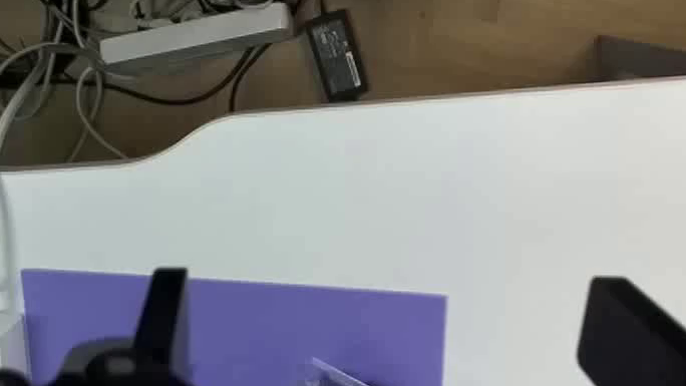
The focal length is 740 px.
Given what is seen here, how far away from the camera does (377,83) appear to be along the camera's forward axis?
1.384 meters

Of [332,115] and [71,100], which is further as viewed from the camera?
[71,100]

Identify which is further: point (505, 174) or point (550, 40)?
point (550, 40)

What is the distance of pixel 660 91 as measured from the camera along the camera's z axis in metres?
0.494

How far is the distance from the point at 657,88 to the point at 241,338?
1.082 ft

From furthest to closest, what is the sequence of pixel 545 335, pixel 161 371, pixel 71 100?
pixel 71 100, pixel 545 335, pixel 161 371

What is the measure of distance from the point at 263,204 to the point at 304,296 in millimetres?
75

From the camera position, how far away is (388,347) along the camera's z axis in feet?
1.789

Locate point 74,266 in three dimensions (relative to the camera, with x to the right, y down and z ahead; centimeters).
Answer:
(-20.7, 5.6, 54.6)

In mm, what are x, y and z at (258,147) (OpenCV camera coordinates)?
(-60, -32, 515)

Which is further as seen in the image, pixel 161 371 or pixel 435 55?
pixel 435 55

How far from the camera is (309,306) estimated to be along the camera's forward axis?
0.541 metres

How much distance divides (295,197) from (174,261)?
10.6cm

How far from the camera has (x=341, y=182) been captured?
51.7cm

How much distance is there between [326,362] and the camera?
0.551 metres

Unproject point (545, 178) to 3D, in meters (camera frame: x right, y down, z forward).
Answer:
(0.132, -0.009, 0.510)

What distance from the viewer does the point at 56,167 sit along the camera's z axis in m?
0.544

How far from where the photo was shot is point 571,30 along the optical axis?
134.3 cm

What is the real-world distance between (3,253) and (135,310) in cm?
11.5

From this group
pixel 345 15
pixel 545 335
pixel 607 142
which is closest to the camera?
pixel 607 142

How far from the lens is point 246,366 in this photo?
55.7 centimetres

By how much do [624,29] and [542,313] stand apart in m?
0.942

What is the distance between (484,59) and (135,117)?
0.667 meters
